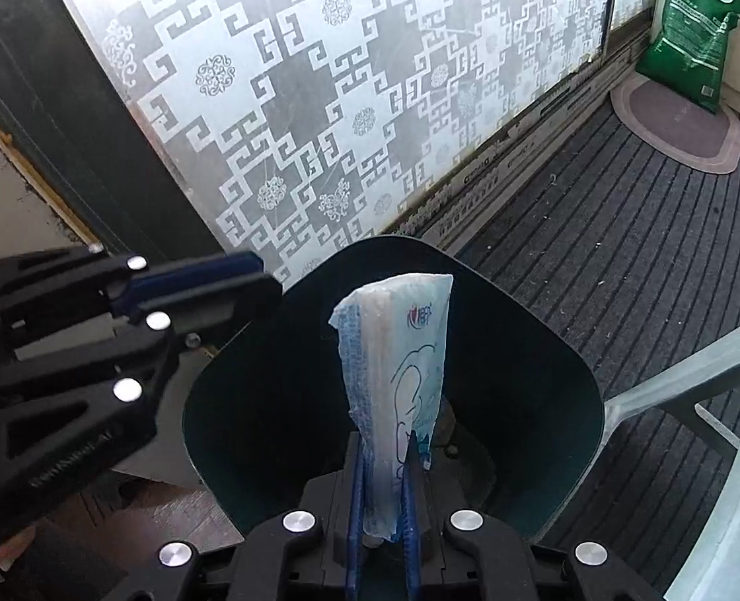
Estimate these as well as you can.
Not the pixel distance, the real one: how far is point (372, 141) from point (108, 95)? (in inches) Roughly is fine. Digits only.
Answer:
10
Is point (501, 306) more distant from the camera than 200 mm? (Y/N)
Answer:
Y
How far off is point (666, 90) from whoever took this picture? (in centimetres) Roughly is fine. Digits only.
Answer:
80
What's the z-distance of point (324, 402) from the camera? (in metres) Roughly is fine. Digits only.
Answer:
0.41
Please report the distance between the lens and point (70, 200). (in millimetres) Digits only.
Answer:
174
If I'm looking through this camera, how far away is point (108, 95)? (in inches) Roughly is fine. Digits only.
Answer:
7
